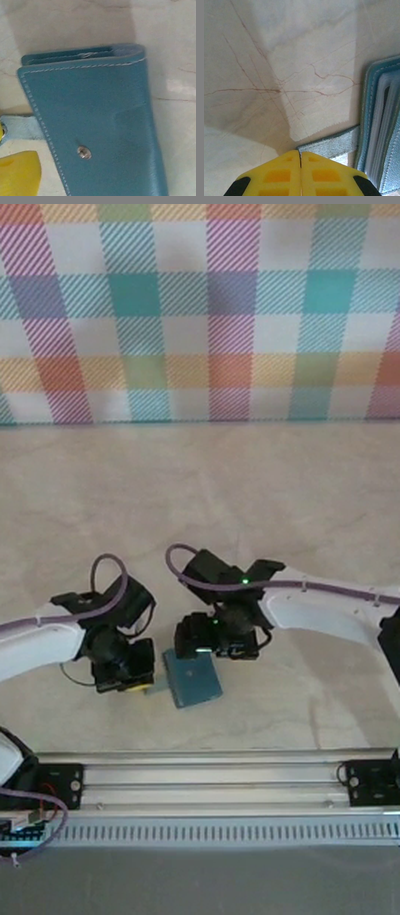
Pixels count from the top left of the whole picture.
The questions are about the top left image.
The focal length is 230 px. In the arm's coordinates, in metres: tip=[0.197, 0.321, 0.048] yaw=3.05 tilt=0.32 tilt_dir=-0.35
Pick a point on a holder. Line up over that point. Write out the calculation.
Holder: at (96, 127)
Where the gripper would land: (137, 136)
Gap right in the picture ≈ -0.021 m
Gap up in the picture ≈ 0.001 m
Picture right, in the arm's axes = (cos(yaw), sin(yaw)) = (cos(3.05), sin(3.05)) = (-0.996, 0.091)
Picture up, in the arm's axes = (-sin(yaw), cos(yaw)) = (-0.091, -0.996)
Move = gap right × picture right + gap up × picture up = -0.021 × (-0.996, 0.091) + 0.001 × (-0.091, -0.996) = (0.021, -0.003) m
Goal = tip + move = (0.197, 0.321) + (0.021, -0.003) = (0.218, 0.318) m
Length of the move = √(0.021² + (-0.003)²) = 0.021 m
Lined up before the move (within 0.02 m)? 0.021 ≥ 0.02, so no
